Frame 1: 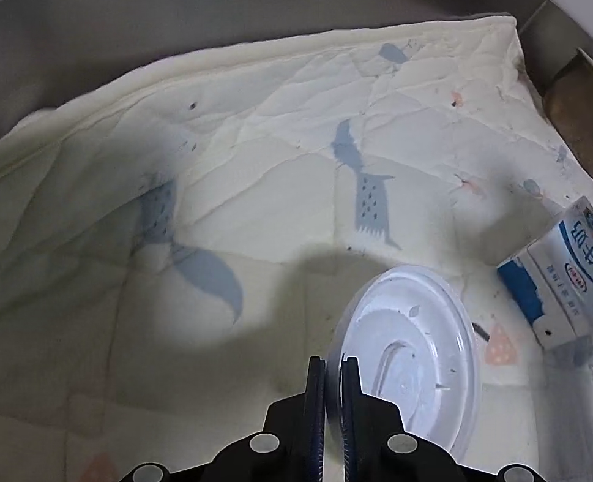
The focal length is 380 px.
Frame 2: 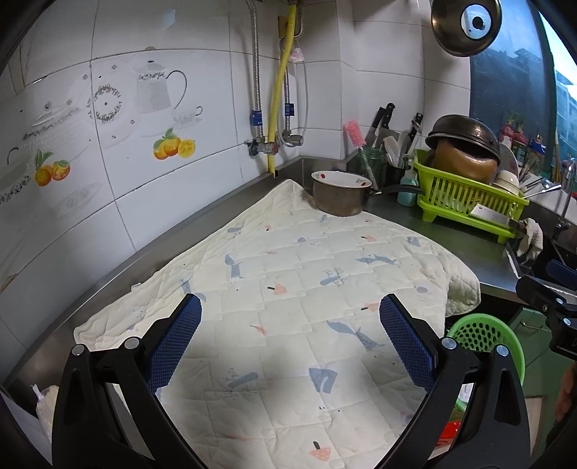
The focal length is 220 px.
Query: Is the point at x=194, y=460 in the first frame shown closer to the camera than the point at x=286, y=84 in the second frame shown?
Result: yes
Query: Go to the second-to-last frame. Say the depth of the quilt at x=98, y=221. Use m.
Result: 0.139 metres
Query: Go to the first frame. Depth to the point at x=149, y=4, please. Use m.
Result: 0.103 metres
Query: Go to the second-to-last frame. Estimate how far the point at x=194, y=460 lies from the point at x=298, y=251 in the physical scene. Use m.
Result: 0.104 metres
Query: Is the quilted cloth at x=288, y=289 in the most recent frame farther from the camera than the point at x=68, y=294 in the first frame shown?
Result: yes
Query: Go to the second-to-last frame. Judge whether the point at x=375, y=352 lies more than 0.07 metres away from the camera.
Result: yes
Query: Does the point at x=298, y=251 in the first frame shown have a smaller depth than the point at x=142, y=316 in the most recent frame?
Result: yes
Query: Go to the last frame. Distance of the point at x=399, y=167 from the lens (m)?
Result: 0.726 metres
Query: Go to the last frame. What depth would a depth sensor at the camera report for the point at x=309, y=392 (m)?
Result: 0.251 metres
